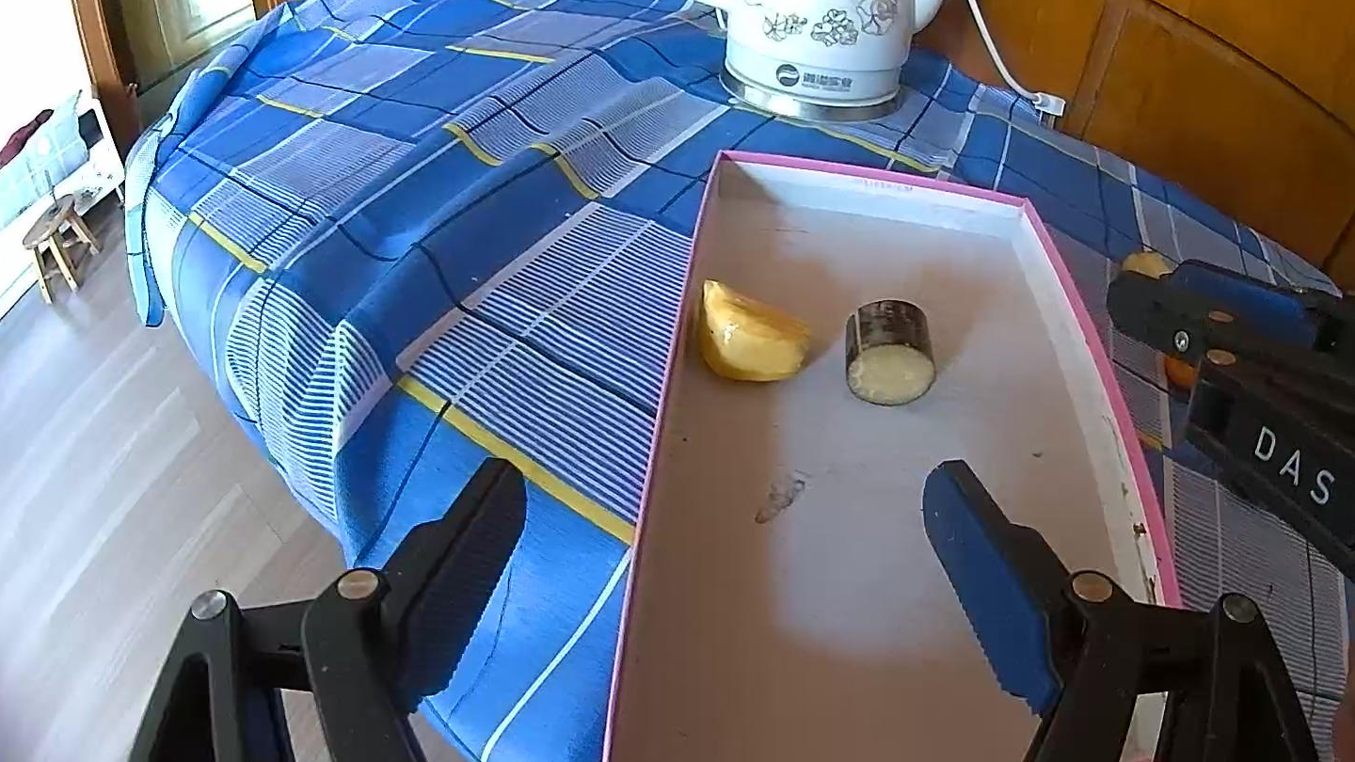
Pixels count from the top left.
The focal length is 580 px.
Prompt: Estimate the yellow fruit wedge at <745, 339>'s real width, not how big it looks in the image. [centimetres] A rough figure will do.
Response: around 4 cm

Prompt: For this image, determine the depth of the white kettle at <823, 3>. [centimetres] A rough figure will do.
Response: around 36 cm

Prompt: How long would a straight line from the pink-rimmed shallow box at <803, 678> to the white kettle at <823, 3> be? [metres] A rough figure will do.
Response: around 0.39 m

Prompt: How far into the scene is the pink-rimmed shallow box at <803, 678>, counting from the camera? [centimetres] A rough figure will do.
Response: around 15 cm

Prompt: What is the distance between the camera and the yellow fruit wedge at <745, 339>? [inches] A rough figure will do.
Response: around 9 in

